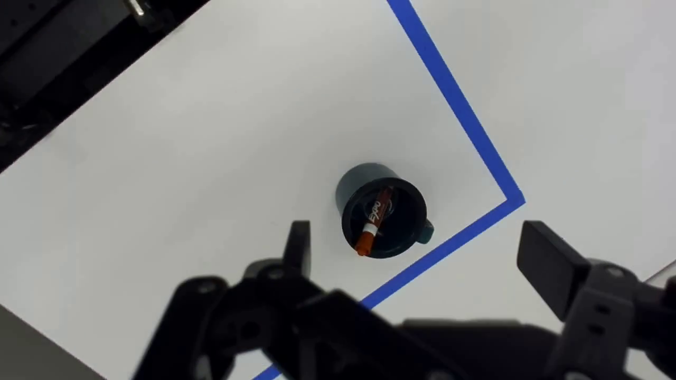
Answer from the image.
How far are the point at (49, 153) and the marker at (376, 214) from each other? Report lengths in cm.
39.9cm
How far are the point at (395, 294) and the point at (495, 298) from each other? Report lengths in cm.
17.7cm
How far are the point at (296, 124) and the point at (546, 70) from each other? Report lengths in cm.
35.1cm
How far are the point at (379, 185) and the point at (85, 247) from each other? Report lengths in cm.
39.5cm
